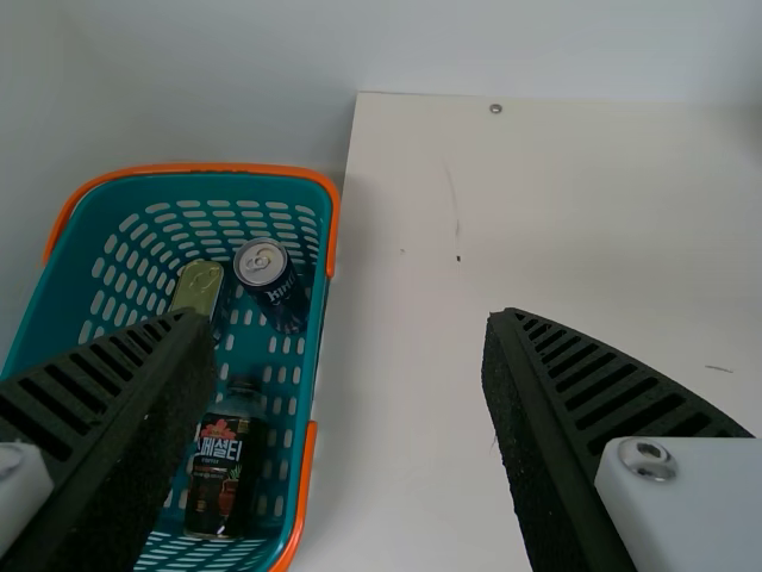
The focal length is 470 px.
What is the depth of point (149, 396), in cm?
8.6
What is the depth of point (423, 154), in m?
0.533
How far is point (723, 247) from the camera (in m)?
0.469
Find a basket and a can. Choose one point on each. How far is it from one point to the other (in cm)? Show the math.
Basket: at (141, 221), depth ≈ 52.6 cm
Can: at (263, 267), depth ≈ 46.6 cm
Gap across the image ≈ 16.5 cm
Depth gap = 52.6 − 46.6 = 6.0 cm
Straight-line distance = √(gap across the image² + depth gap²) = √(16.5² + 6.0²) = 17.6 cm
